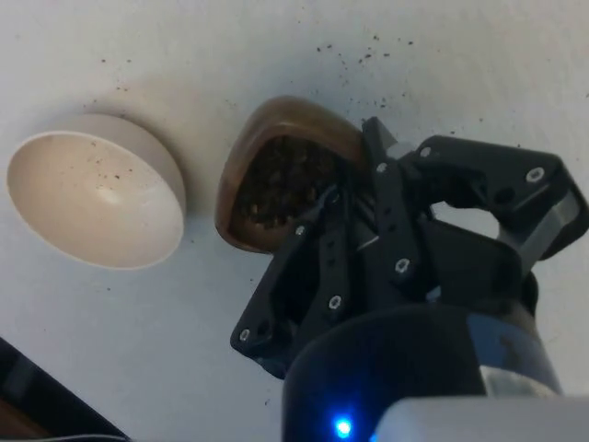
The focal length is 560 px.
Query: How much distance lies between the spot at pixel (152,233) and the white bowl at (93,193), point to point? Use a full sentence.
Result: Measured point to point, the spot at pixel (152,233) and the white bowl at (93,193) are 2.3 in apart.
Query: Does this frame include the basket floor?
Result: No
